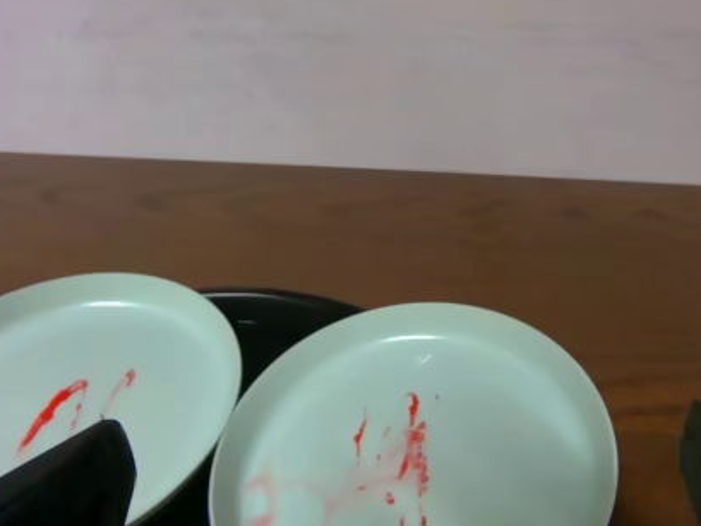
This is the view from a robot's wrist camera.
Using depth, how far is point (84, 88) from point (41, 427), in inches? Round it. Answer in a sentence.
A straight line from point (84, 88) to point (41, 427) would be 18 inches long.
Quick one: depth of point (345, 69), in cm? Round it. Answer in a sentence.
The camera is separated from point (345, 69) by 57 centimetres.
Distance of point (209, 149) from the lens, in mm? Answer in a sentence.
The camera is separated from point (209, 149) by 647 millimetres.
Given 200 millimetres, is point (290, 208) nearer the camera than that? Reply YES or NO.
NO.
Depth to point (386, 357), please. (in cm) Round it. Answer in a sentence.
Looking through the camera, point (386, 357) is about 32 centimetres away.
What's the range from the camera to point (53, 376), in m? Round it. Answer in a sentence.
From the viewpoint of this photo, point (53, 376) is 0.33 metres away.
